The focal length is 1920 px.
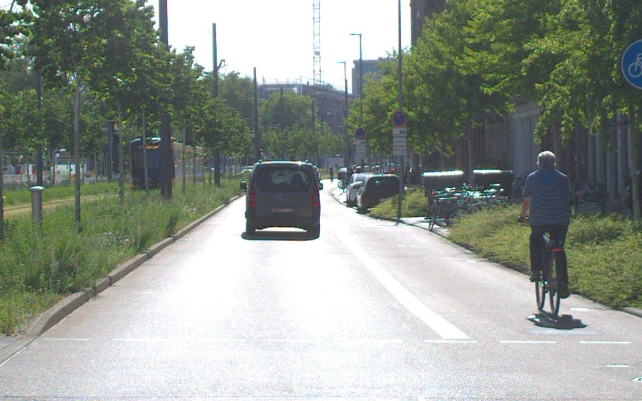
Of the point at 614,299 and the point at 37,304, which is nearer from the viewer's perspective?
the point at 37,304

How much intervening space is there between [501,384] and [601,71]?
22.0m

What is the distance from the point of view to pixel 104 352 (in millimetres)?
16052

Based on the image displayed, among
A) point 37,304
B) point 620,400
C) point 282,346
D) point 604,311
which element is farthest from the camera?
point 604,311

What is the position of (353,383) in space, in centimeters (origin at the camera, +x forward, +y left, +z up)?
(1386, -23, -131)

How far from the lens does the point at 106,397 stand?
13.0 metres

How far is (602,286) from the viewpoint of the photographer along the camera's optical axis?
2495 cm

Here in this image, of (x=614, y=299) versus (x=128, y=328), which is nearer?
(x=128, y=328)

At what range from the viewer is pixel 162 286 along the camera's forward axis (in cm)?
2542

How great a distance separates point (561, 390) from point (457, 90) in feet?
169

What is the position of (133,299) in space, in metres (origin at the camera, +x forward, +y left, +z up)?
(23.01, 2.25, -1.18)

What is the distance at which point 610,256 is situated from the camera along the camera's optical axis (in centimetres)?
2624

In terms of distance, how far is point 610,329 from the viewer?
19230 millimetres

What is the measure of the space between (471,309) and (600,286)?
3349 mm

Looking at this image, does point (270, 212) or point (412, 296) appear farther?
point (270, 212)

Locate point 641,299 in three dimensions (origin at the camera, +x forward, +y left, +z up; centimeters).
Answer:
(2255, -375, -115)

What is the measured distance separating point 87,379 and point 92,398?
1214 mm

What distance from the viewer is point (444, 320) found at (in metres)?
20.2

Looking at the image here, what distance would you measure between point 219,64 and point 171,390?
61.2m

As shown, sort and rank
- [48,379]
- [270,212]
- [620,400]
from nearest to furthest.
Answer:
1. [620,400]
2. [48,379]
3. [270,212]

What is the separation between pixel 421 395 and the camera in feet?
43.1

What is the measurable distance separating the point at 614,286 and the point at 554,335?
591cm

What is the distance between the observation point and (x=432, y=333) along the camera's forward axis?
1839cm
